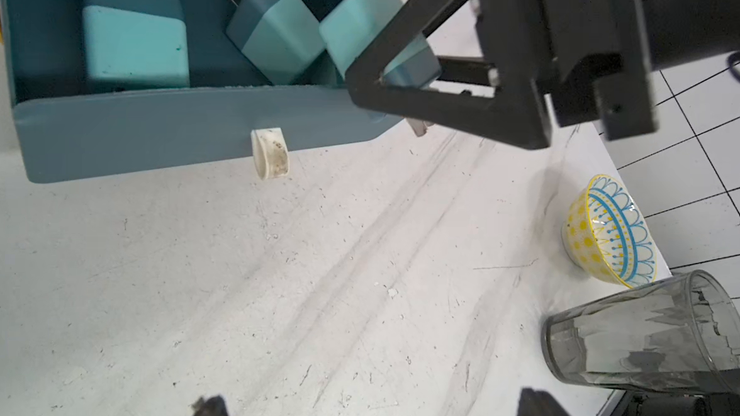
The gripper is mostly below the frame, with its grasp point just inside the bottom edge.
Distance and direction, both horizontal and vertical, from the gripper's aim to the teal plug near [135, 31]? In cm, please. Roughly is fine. 8 centimetres to the left, 6 centimetres up
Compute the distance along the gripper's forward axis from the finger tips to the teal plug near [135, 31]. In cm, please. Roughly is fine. 9 centimetres
